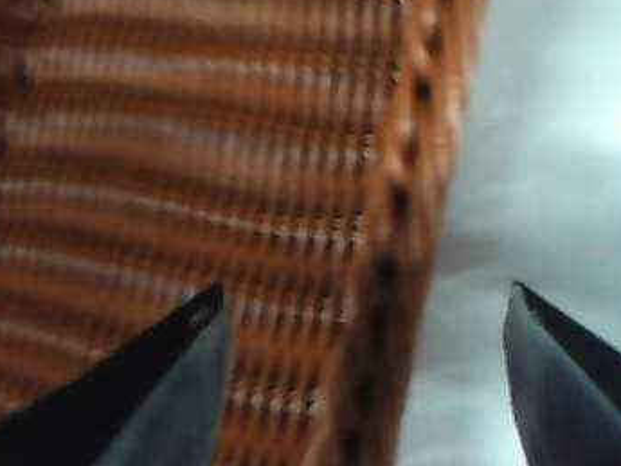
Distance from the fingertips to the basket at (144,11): 6in.
